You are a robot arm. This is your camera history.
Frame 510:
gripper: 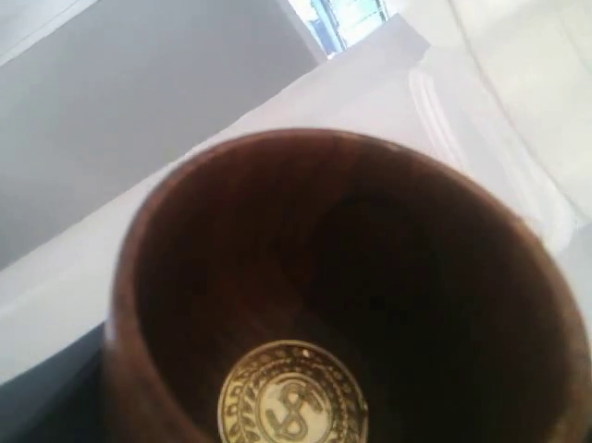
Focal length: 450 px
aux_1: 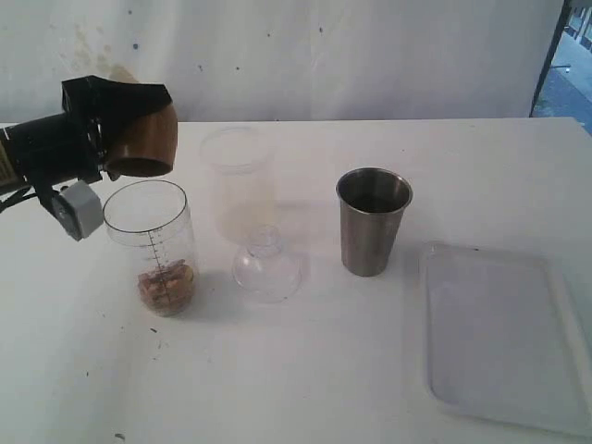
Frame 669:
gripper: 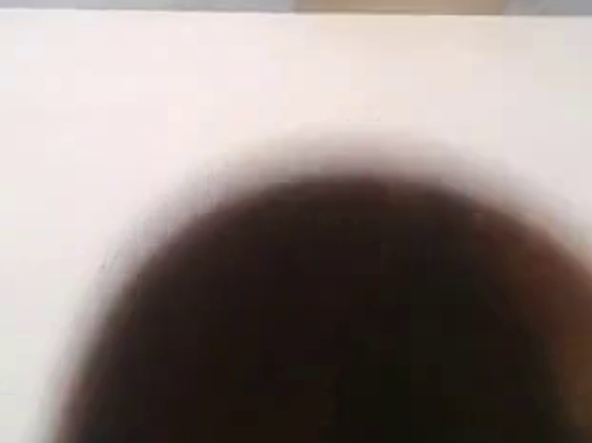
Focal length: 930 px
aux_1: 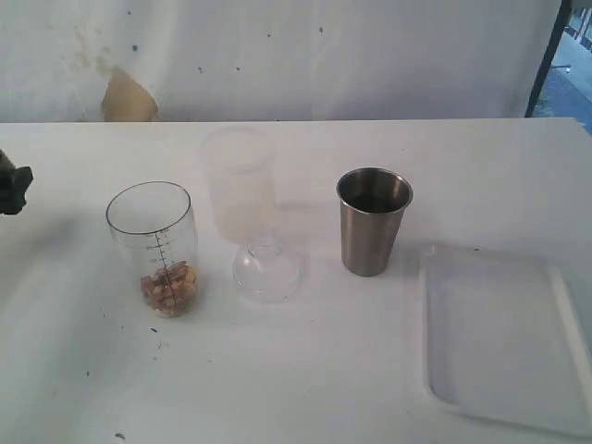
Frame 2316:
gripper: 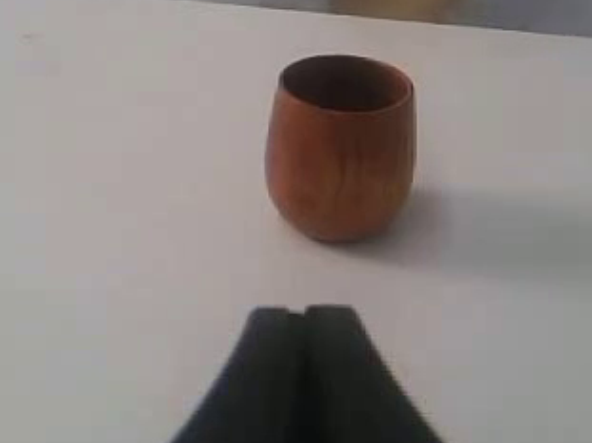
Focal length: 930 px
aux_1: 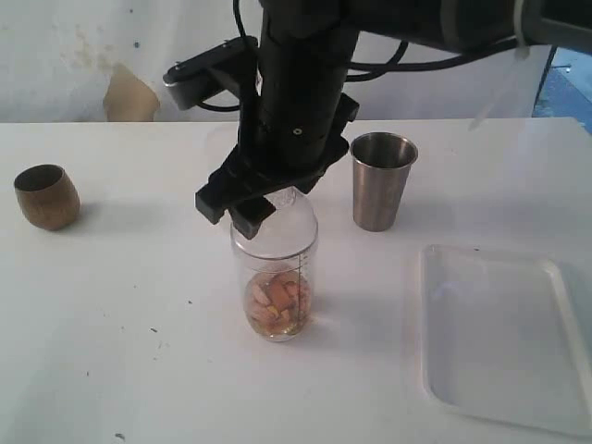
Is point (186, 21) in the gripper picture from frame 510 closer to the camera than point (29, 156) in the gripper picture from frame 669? no
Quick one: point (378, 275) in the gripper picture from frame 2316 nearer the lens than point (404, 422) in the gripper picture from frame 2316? no
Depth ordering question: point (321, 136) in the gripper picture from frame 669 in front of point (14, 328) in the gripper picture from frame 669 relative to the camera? no
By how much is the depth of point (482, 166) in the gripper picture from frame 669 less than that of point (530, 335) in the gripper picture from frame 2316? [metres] 0.10 m
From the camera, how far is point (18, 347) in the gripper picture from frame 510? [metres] 0.78 m
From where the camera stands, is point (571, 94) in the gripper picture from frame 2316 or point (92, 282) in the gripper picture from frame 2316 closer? point (92, 282) in the gripper picture from frame 2316
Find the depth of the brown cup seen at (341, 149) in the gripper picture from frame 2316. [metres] 0.42 m
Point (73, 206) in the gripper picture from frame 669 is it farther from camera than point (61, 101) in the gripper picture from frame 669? no
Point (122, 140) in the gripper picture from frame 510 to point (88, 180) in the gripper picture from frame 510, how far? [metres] 0.15 m
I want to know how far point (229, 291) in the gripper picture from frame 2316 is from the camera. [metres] 0.43 m
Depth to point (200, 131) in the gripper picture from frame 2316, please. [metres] 0.55 m
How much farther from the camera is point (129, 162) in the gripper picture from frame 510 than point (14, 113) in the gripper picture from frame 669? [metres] 0.98 m
